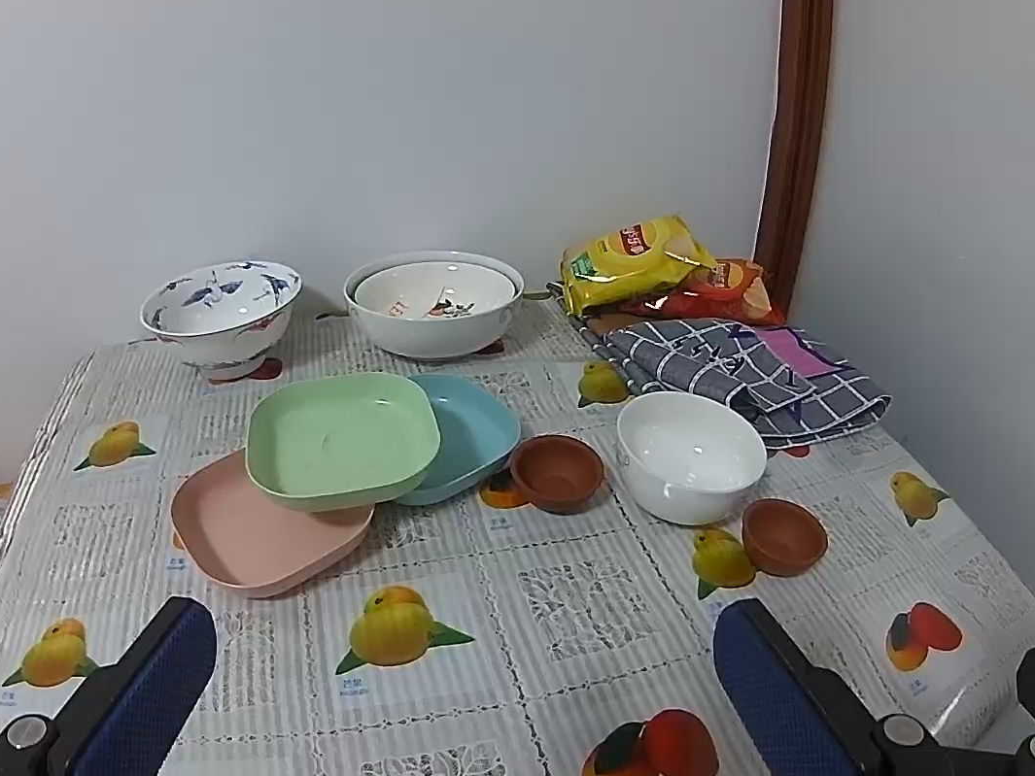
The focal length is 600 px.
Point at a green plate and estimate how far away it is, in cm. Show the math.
Pixel: (355, 439)
Endpoints: (246, 455), (438, 428)
Apparent size = sqrt((438 - 246)^2 + (455 - 428)^2) = 194 px
True size: about 14.6 cm
Distance = focal length * true size / apparent size = 600 * 14.6 / 194 = 45.2 cm
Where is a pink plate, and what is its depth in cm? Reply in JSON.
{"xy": [252, 545], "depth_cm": 42.0}
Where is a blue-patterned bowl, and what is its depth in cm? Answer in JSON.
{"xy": [197, 303], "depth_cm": 64.4}
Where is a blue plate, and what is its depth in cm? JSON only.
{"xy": [478, 430], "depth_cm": 52.2}
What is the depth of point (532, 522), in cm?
44.8
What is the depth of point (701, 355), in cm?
58.3
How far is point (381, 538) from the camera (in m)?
0.432
